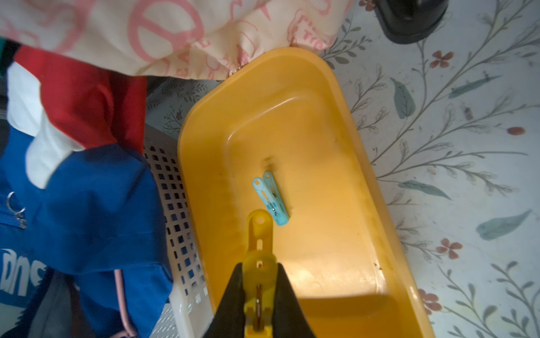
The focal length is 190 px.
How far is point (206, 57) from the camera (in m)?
0.13
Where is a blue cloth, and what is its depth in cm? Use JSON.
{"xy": [94, 230], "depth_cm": 12.4}
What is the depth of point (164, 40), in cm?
9.0
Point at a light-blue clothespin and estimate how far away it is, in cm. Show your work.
Pixel: (265, 186)
Edges: (261, 178), (286, 223)
Apparent span = sqrt((286 - 261)**2 + (223 - 178)**2) = 51 px
Physical span ~ 5.2 cm
Distance = focal length * physical span / apparent span = 190 * 5.2 / 51 = 19.4 cm
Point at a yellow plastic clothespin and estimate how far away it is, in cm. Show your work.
Pixel: (259, 264)
Edges: (242, 273), (277, 273)
Apparent span = 277 - 242 = 35 px
Physical span ~ 1.4 cm
Distance = focal length * physical span / apparent span = 190 * 1.4 / 35 = 7.6 cm
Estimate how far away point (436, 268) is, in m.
0.15
